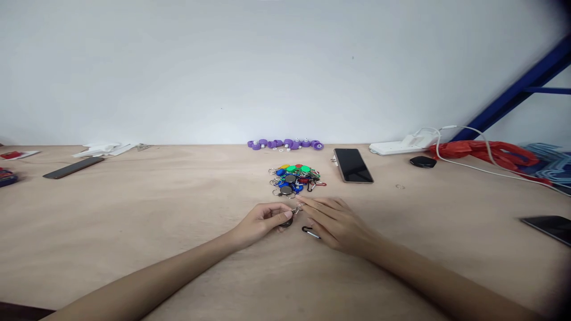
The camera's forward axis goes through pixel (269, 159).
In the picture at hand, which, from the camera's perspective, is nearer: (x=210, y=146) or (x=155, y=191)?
(x=155, y=191)

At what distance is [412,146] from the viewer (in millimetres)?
514

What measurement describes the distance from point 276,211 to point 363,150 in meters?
0.485

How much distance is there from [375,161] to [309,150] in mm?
226

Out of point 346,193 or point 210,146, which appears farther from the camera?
point 210,146

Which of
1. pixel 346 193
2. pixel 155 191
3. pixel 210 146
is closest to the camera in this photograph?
pixel 346 193

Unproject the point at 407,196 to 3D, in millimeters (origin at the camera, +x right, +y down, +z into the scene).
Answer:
(345, 123, 346)

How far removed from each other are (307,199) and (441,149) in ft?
1.734

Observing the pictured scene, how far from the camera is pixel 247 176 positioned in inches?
17.04

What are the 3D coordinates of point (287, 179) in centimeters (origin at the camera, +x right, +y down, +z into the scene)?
(4.8, 7.2, 37.5)

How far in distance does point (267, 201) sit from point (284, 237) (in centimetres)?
10.9

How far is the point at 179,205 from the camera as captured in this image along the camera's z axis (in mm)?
352

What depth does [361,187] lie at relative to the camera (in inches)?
14.74

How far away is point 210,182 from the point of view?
1.371ft

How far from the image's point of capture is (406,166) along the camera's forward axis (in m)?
0.442

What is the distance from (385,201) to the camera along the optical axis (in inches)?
13.11

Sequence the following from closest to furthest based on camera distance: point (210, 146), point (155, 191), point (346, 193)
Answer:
point (346, 193), point (155, 191), point (210, 146)

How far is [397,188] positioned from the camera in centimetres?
37.0

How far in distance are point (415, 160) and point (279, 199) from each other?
1.598 feet

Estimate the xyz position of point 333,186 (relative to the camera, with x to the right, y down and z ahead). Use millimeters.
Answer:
(176, 101, 381)

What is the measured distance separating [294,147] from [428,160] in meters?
0.431

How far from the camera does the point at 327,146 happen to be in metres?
0.593

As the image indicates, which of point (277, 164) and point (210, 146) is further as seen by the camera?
point (210, 146)
